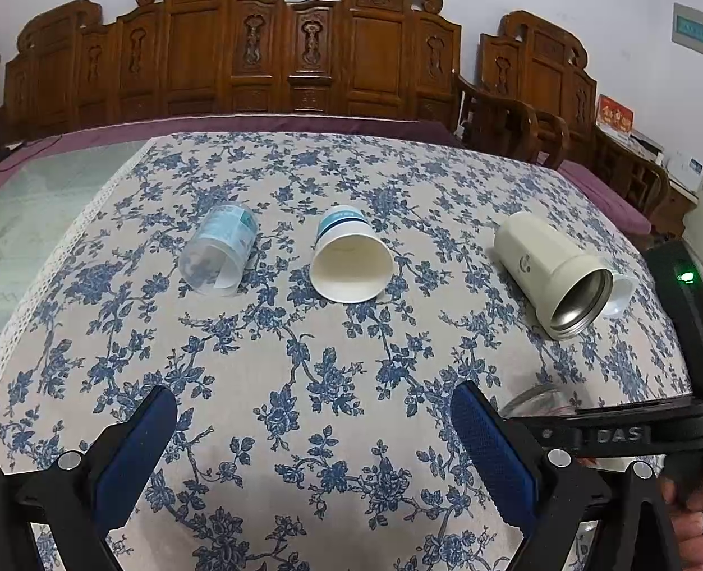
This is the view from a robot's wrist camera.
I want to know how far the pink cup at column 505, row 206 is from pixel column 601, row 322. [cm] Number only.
not visible
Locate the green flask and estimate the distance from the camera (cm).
not visible
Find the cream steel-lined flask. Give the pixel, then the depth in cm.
column 551, row 274, 28.6 cm
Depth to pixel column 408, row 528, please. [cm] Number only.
17.3
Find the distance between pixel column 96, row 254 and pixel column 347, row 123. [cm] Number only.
99.9
